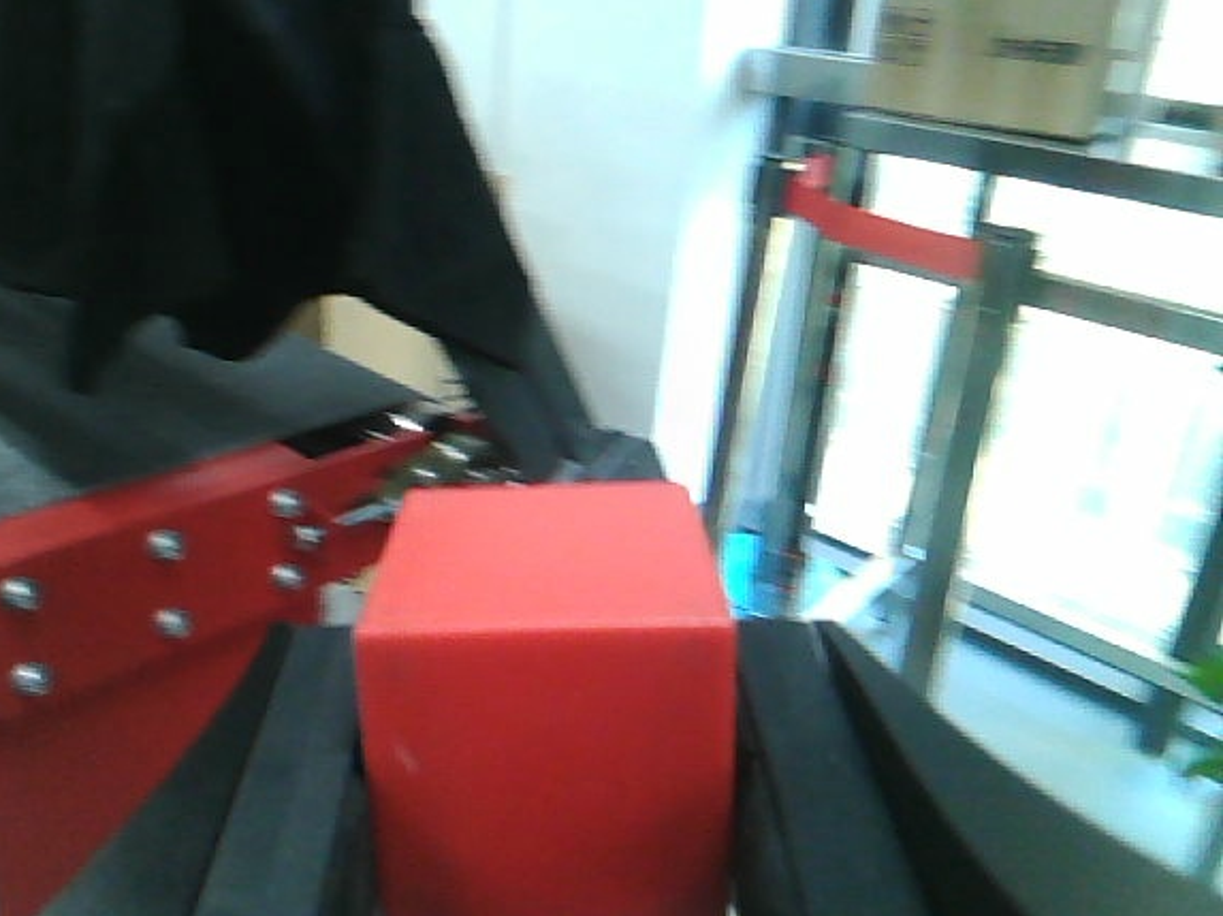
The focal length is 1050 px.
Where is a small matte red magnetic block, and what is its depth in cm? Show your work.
Location: (551, 707)
Endpoints: (358, 714), (736, 706)
Size in the image = √((736 − 358)² + (714 − 706)²) = 378 px
Physical size ≈ 3.2 cm
Distance from the camera = focal length × physical size / size in the image = 1050 × 3.2 / 378 = 8.9 cm
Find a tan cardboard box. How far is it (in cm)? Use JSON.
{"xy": [1010, 24], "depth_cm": 104.4}
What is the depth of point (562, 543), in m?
0.10
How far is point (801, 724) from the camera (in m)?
0.10
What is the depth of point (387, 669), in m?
0.09
